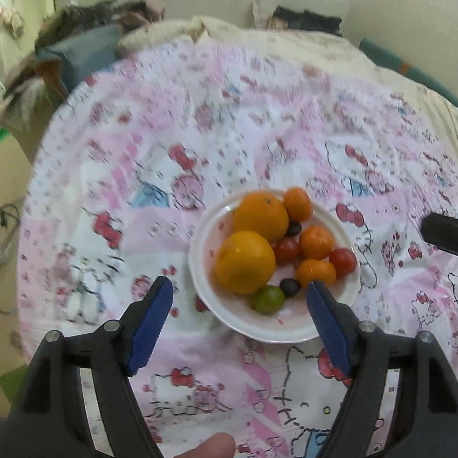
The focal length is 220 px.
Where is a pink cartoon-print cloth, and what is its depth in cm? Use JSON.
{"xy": [181, 126], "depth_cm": 37.7}
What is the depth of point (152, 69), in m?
0.43
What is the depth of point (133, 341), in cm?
6.5
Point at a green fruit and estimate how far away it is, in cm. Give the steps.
Position in the image: (268, 300)
Endpoints: (261, 313), (277, 286)
Size in pixels = √((277 − 261)² + (313 − 286)²) = 31 px
True size ≈ 3.2 cm
Depth = focal length × true size / size in pixels = 220 × 3.2 / 31 = 22.7 cm
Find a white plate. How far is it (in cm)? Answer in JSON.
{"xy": [290, 325], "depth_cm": 20.8}
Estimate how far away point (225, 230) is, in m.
0.27
